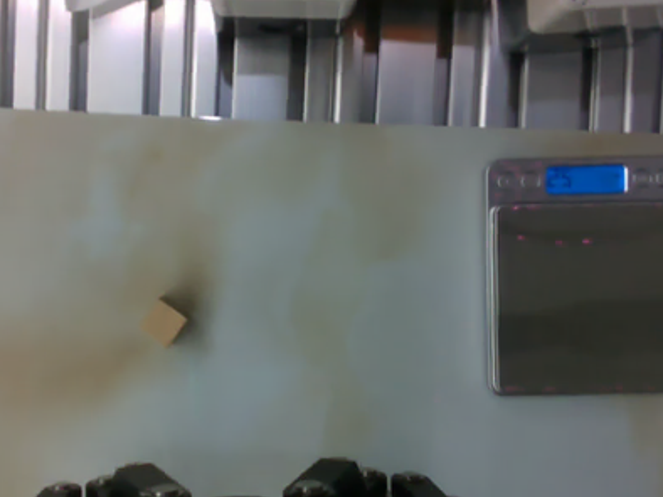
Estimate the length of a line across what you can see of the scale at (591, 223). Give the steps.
True size ≈ 12.3 cm
Opposite edges: (589, 159), (593, 394)
Size in pixels = √((593 - 589)² + (394 - 159)²) = 235 px
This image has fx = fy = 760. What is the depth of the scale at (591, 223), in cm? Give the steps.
Distance from the camera = focal length × true size / size in pixels = 760 × 12.3 / 235 = 39.8 cm
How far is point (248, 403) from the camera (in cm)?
41.2
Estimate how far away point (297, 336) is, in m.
0.411
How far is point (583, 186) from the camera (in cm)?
39.9
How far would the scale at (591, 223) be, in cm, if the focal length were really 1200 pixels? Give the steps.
Distance from the camera = focal length × true size / size in pixels = 1200 × 12.3 / 235 = 62.8 cm
